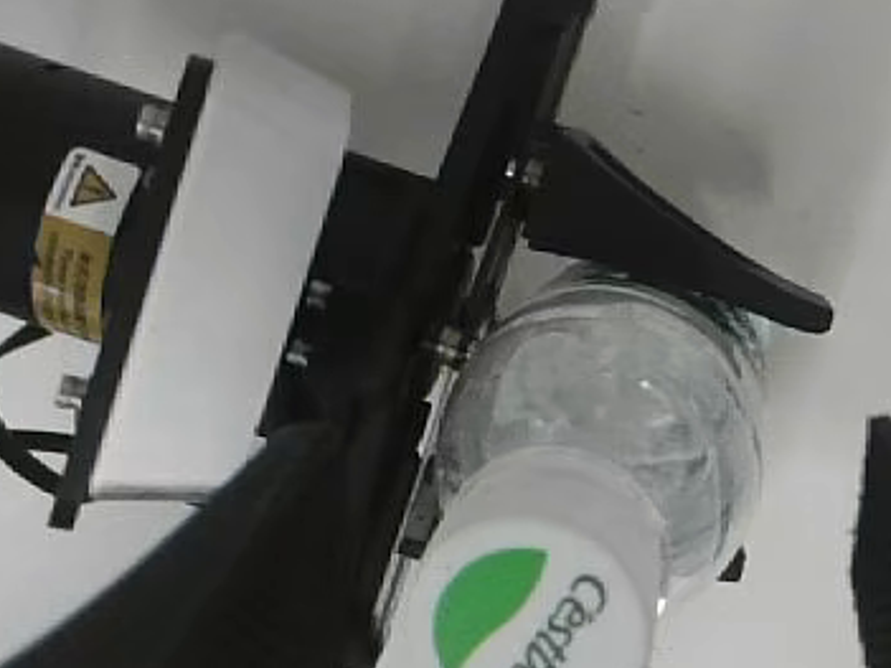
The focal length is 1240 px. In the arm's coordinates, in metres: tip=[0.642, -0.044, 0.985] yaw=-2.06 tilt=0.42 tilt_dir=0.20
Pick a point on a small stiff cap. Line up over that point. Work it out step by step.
Small stiff cap: at (529, 638)
Spot straight below the gripper: (778, 303)
Error right in the image ≈ -0.014 m
Error up in the image ≈ -0.022 m
Image right, in the arm's axes = (cos(yaw), sin(yaw)) = (cos(-2.06), sin(-2.06)) = (-0.470, -0.883)
Image up, in the arm's axes = (-sin(yaw), cos(yaw)) = (0.883, -0.470)
Move = error right * image right + error up * image up = -0.014 * (-0.470, -0.883) + (-0.022) * (0.883, -0.470) = (-0.013, 0.023) m
Target = tip + move = (0.642, -0.044) + (-0.013, 0.023) = (0.629, -0.021) m
Distance to move = sqrt((-0.013)^2 + 0.023^2) = 0.026 m
Already lined up (within 0.02 m)? 0.026 >= 0.02, so no
